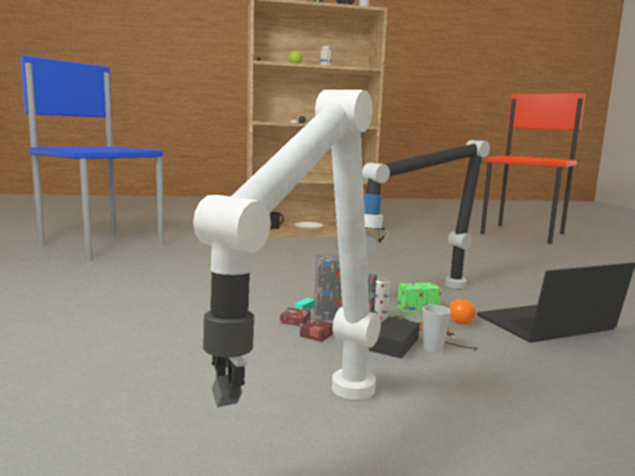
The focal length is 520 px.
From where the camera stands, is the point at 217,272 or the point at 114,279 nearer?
the point at 217,272

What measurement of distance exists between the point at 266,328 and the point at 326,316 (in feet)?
0.66

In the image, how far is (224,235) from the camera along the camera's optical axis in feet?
2.35

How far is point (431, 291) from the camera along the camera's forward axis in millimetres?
1717

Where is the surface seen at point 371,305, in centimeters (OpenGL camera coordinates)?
(15.2, -19.1, -144.5)

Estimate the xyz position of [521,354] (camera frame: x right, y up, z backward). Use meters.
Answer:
(0.560, -0.320, -1.416)

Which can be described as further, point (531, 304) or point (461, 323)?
point (531, 304)

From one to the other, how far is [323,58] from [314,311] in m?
1.58

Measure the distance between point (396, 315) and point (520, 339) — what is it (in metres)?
0.38

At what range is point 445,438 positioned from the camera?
1.01 meters

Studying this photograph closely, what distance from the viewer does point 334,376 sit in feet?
3.86

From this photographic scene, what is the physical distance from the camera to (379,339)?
138.0 centimetres

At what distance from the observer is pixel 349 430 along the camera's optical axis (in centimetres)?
102.6

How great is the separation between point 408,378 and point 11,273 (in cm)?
159.2

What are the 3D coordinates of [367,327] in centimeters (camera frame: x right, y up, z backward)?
(10.7, -19.2, -110.4)

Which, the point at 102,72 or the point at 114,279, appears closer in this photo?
the point at 114,279

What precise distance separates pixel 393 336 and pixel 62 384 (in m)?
0.81

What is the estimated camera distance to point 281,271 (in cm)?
215.1

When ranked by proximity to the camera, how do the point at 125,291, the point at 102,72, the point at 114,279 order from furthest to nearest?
the point at 102,72 > the point at 114,279 > the point at 125,291

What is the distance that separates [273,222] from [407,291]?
1383 mm

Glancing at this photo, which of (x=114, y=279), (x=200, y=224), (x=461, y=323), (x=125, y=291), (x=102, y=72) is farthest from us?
(x=102, y=72)

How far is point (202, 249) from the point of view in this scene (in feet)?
8.13

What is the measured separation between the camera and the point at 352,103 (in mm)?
920
